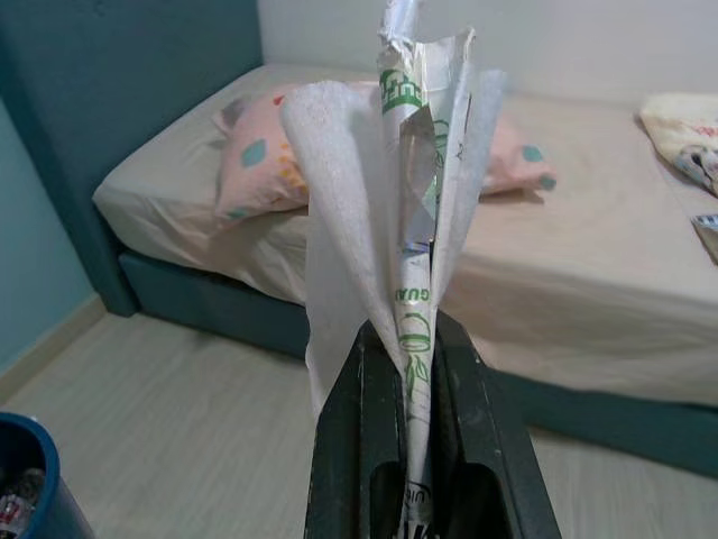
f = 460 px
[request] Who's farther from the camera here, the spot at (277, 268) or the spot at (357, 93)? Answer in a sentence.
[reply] In this photo, of the spot at (277, 268) and the spot at (357, 93), the more distant one is the spot at (277, 268).
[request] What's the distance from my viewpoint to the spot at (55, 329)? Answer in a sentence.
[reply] The distance between the lens and the spot at (55, 329) is 108.2 centimeters.
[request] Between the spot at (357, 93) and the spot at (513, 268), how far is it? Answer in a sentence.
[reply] A string stretched from the spot at (513, 268) to the spot at (357, 93) would measure 71.9 centimeters.
